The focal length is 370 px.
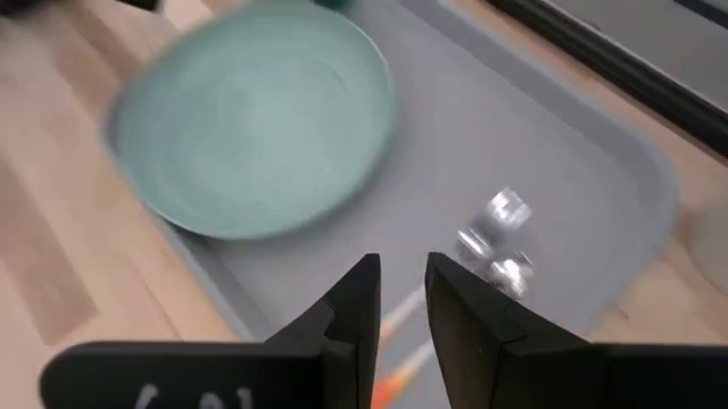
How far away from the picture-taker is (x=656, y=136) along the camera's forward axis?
0.35 m

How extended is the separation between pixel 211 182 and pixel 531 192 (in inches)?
12.08

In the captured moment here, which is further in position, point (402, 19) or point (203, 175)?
point (402, 19)

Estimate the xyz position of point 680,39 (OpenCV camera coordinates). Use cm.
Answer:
(33.1, -17.7, 38.3)

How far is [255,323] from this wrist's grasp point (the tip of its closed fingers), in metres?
0.23

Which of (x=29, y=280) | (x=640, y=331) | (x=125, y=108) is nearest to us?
(x=640, y=331)

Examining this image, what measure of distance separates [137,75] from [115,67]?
0.107 ft

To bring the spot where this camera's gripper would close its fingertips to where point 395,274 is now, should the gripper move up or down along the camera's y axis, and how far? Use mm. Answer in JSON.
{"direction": "down", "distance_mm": 40}

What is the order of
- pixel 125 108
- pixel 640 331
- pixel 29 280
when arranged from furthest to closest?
pixel 125 108
pixel 29 280
pixel 640 331

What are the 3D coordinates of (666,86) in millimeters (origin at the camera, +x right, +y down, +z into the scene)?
(292, -117, 354)

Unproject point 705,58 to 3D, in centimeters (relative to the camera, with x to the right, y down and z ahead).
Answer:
(34.7, -15.2, 37.2)

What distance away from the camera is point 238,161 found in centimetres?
36.9

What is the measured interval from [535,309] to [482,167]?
134 millimetres

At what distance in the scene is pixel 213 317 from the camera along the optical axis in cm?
31.3

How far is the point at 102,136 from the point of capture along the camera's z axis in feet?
1.25

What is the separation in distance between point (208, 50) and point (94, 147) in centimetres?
16.4

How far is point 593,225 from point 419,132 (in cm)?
17.9

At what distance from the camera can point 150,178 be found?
0.35 m

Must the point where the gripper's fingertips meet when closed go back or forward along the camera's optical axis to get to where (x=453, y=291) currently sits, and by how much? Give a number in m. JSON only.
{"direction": "back", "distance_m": 0.026}

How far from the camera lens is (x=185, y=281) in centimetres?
32.7

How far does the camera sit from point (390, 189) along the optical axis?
0.35m

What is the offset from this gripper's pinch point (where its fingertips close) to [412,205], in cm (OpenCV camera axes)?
(3.1, -2.0, 22.9)

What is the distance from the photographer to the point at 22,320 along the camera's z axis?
32.3 cm

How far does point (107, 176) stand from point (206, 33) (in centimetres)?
19.8

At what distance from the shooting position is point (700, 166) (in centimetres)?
33.5

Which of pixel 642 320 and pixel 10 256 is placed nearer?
pixel 642 320

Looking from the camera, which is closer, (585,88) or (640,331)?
(640,331)
